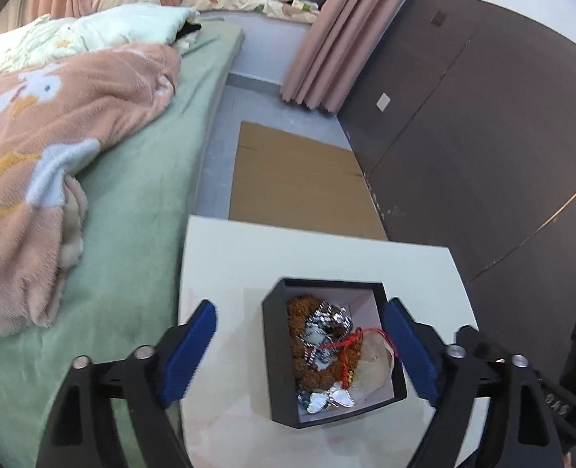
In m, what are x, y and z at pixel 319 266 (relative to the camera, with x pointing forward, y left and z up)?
(0.287, -0.037, -0.038)

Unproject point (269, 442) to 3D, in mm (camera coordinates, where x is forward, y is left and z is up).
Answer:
(157, 19, -178)

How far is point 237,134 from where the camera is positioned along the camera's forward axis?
1140 millimetres

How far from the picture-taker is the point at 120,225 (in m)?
0.224

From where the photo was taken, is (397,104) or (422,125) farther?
(397,104)

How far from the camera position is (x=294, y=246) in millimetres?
290

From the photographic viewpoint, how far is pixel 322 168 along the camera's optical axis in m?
1.209

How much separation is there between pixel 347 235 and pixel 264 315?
32.49 inches

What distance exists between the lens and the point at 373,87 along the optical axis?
4.143 feet

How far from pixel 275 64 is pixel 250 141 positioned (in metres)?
0.703

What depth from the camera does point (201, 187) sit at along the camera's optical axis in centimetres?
87.5

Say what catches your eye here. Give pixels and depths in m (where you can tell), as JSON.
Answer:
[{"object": "dark wall", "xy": [481, 138], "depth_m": 0.630}, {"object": "red cord", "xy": [351, 338]}, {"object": "black open box", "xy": [277, 364], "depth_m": 0.176}, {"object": "white table", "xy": [234, 255], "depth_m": 0.254}, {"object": "green sheet", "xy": [145, 186], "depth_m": 0.263}, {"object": "pink blanket", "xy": [56, 138]}]

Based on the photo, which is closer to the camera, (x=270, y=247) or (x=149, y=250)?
(x=149, y=250)

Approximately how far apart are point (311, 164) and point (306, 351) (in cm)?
109.8

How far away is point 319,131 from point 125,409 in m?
1.558

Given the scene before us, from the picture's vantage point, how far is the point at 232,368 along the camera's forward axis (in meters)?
0.188

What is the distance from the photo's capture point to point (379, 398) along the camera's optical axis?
0.590ft

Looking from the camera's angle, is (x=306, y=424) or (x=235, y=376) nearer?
(x=306, y=424)
